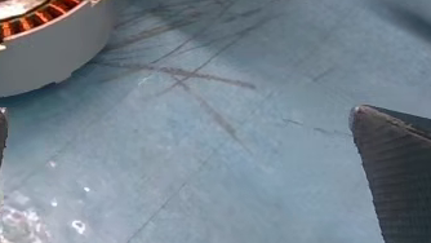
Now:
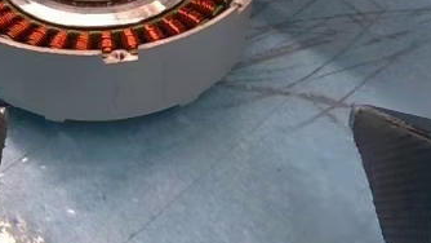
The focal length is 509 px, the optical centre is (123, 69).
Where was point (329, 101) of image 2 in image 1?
[185, 73]
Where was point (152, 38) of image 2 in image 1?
[23, 29]
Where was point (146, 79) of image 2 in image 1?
[19, 64]
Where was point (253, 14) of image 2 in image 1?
[131, 2]
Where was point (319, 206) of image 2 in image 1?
[164, 157]
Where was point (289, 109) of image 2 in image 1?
[151, 80]
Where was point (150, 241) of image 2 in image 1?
[27, 192]
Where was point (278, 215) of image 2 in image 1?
[130, 166]
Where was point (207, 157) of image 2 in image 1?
[79, 123]
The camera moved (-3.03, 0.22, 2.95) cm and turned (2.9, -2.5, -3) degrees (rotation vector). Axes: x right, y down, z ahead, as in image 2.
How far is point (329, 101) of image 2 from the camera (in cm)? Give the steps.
Same point in image 1: (185, 73)
Lens distortion: small
Without the rotation = (185, 73) rotated by (-2.9, 2.5, 3) degrees = (207, 103)
Parallax in x = 207 - 329 = -122 px
Pixels from centre = 207 - 123 = 84 px
Depth = (focal length * move right - pixels from centre * move ahead) / parallax = (509 * (-3.03) - 84 * 2.95) / (-122) = (-1542.27 - 247.8) / (-122) = -1790.07 / (-122) = 14.7 cm
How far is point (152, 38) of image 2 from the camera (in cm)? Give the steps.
Same point in image 1: (23, 29)
Lens distortion: small
Without the rotation = (23, 29) rotated by (-2.9, 2.5, 3) degrees = (48, 50)
Parallax in x = 48 - 152 = -104 px
Pixels from centre = 48 - 123 = -75 px
Depth = (focal length * move right - pixels from centre * move ahead) / parallax = (509 * (-3.03) - (-75) * 2.95) / (-104) = (-1542.27 - (-221.25)) / (-104) = -1321.02 / (-104) = 12.7 cm
